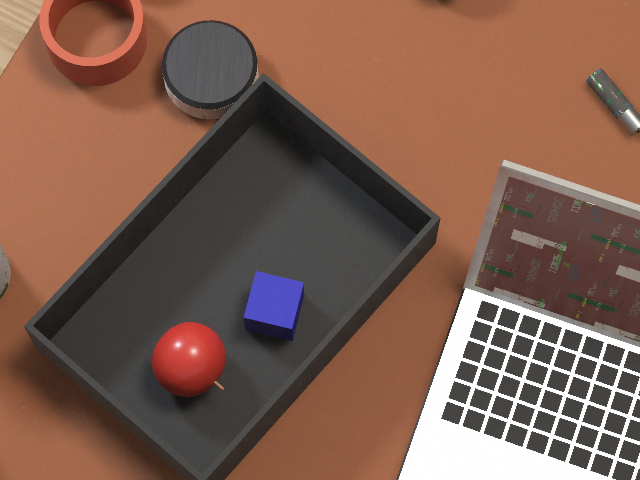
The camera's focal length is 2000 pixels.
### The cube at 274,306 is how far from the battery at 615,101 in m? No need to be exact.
0.4

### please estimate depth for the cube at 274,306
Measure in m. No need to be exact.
1.7

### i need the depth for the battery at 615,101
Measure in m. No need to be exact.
1.8

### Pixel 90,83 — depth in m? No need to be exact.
1.8

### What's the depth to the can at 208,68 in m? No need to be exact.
1.8

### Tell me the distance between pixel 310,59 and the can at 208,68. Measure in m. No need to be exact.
0.1

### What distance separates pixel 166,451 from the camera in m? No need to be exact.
1.6

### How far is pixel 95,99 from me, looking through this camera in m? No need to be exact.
1.8

